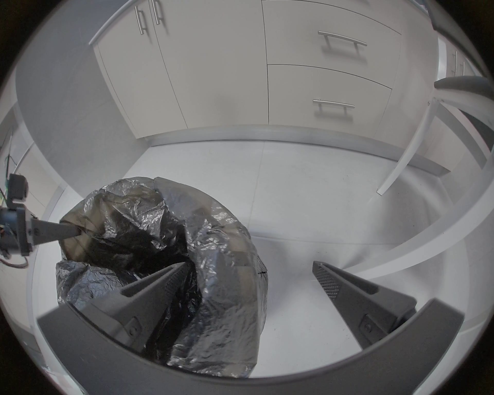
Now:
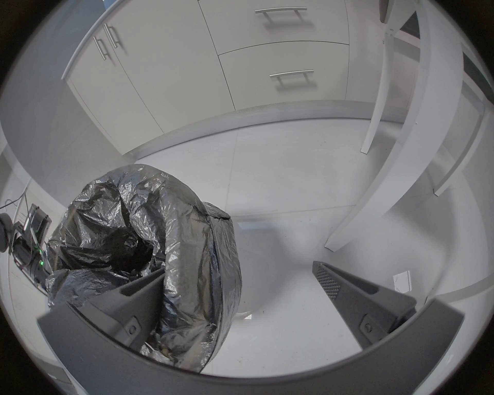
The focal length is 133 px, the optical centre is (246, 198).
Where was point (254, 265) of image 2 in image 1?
[271, 287]
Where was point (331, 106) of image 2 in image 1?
[358, 140]
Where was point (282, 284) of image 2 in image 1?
[294, 307]
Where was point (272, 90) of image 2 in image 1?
[310, 114]
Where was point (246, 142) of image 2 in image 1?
[272, 158]
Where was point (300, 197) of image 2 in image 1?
[320, 228]
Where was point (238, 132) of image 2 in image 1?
[264, 144]
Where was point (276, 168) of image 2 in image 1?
[300, 194]
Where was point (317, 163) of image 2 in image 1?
[339, 196]
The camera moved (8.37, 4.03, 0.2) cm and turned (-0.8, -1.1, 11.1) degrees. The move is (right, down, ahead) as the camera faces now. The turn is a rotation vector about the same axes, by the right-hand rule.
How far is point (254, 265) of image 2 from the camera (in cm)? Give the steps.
Same point in image 1: (271, 287)
Lens distortion: too large to triangulate
Depth ≈ 27.1 cm
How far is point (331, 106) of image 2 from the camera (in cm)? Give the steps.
Same point in image 1: (358, 140)
Lens distortion: too large to triangulate
Depth ≈ 44.5 cm
